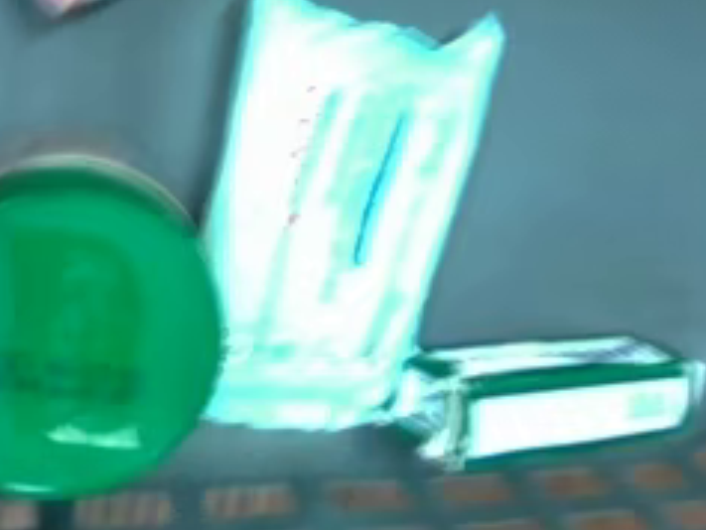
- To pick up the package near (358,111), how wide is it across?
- Around 6.8 centimeters.
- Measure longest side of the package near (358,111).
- Around 12.1 centimeters.
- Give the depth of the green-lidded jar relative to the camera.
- Around 18.9 centimeters.
